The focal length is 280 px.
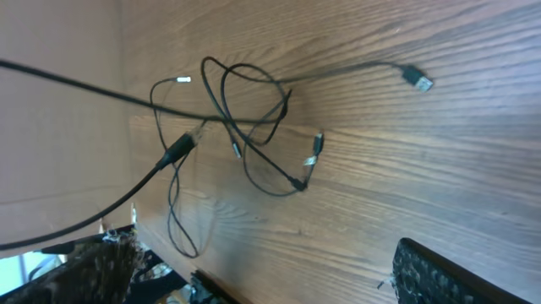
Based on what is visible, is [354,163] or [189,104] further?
[189,104]

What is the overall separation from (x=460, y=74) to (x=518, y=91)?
4.6 cm

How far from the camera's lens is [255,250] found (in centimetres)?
50.3

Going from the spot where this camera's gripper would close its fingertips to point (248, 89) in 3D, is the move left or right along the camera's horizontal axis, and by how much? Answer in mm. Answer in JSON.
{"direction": "left", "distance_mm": 34}

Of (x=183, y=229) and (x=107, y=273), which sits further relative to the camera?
(x=183, y=229)

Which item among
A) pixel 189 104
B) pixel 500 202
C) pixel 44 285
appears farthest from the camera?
pixel 189 104

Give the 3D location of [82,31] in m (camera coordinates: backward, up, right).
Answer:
(-0.792, 0.347, -0.541)

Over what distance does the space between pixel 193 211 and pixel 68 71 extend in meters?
0.559

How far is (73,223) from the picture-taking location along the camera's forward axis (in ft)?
2.732

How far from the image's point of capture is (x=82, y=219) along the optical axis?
0.850 metres

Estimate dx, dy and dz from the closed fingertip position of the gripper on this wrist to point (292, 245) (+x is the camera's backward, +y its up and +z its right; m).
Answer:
(-0.341, -0.116, 0.040)

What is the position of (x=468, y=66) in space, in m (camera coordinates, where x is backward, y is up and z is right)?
(-0.253, 0.079, 0.187)

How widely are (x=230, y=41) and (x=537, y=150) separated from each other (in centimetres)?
44.0

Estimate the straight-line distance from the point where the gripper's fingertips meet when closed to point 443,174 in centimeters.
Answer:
25.6

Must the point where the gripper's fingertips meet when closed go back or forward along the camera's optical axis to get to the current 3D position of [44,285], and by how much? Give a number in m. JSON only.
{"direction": "back", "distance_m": 0.034}

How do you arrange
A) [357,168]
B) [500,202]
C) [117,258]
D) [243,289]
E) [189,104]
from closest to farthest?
[117,258], [500,202], [357,168], [243,289], [189,104]

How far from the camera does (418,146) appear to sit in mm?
291

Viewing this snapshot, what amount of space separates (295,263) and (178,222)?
0.395m

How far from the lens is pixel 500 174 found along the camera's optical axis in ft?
0.805

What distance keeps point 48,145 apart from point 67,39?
30.7cm

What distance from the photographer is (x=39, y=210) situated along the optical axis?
0.771 meters

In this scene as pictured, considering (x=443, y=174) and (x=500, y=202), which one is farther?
(x=443, y=174)

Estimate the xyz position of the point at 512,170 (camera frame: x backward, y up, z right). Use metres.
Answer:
(-0.240, -0.017, 0.216)

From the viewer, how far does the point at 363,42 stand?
1.055 ft

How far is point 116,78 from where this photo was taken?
871 mm

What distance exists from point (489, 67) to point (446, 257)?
190 millimetres

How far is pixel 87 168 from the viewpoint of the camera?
0.844 meters
